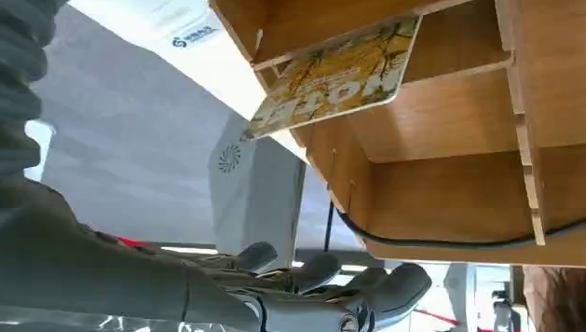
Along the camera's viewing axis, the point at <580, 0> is 14.9 cm out.
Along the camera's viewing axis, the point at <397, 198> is 23.9 cm out.
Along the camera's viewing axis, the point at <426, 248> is 20.8 cm out.
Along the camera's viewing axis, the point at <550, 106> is 18.6 cm out.
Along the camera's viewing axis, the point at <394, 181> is 24.5 cm out.
